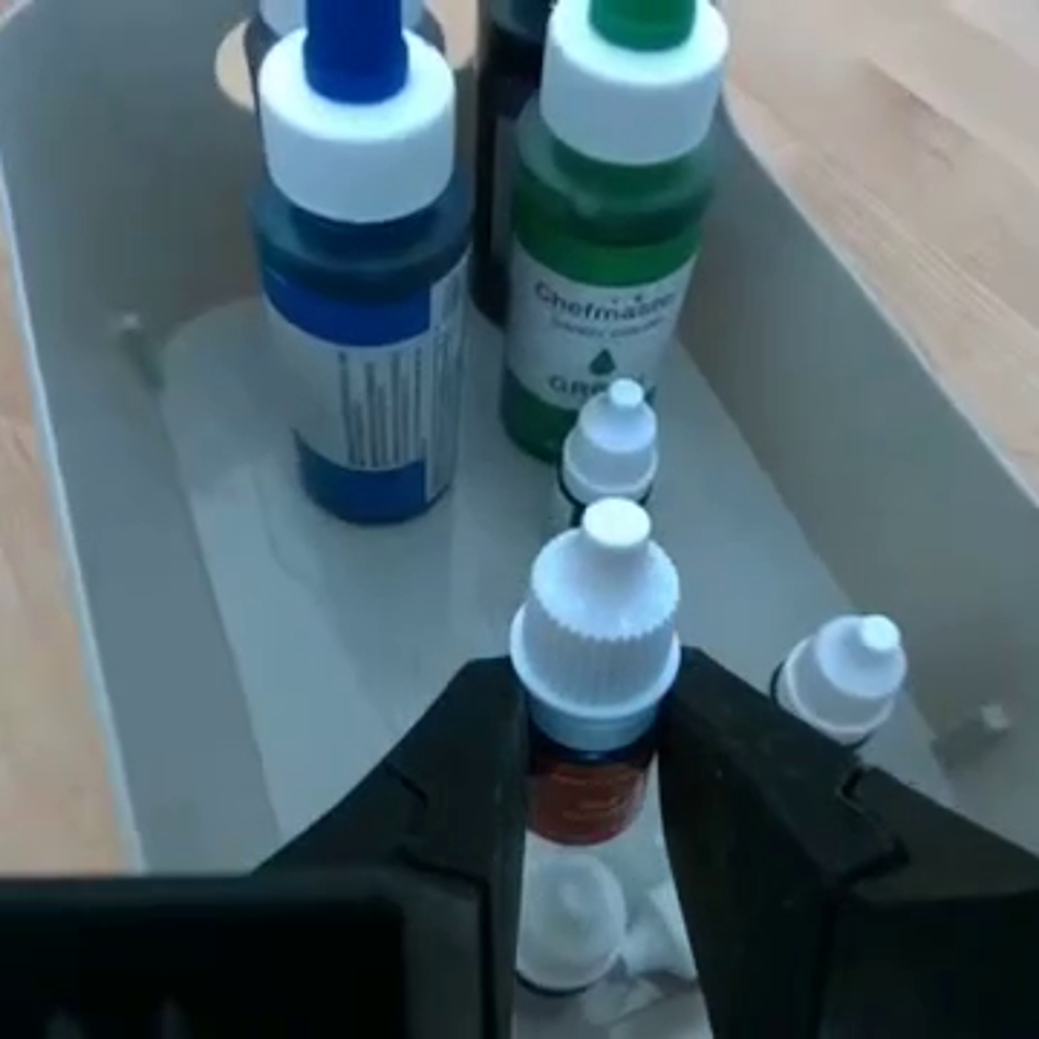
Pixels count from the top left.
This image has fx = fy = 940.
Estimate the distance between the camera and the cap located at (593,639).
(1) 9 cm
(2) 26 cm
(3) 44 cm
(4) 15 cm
(1)

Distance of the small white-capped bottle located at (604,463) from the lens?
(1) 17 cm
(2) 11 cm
(1)

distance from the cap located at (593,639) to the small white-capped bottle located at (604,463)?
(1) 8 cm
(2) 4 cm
(1)

